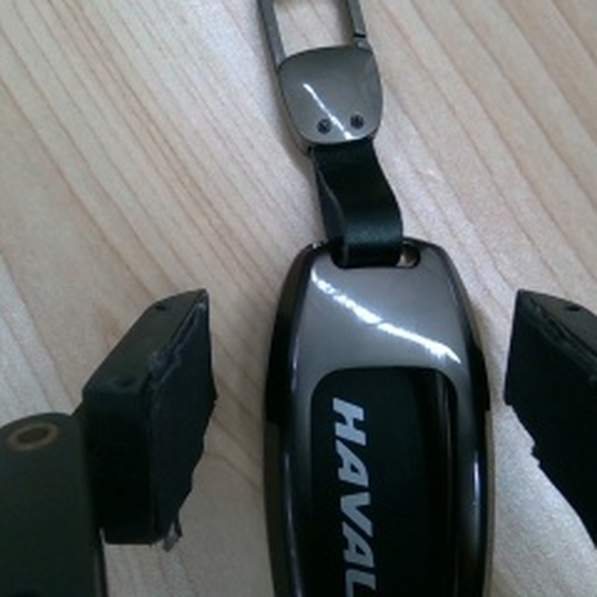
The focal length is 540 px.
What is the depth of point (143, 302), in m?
0.110
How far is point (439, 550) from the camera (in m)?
0.099
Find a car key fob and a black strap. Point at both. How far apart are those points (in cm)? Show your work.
Car key fob: at (376, 391), depth ~ 9.9 cm
Black strap: at (356, 200), depth ~ 10.0 cm
Offset in the image plane ~ 3.5 cm
Depth offset = 10.0 - 9.9 = 0.1 cm
Straight-line distance = sqrt(offset in the image plane**2 + depth offset**2) = sqrt(3.5**2 + 0.1**2) = 3.5 cm
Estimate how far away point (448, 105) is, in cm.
11.9
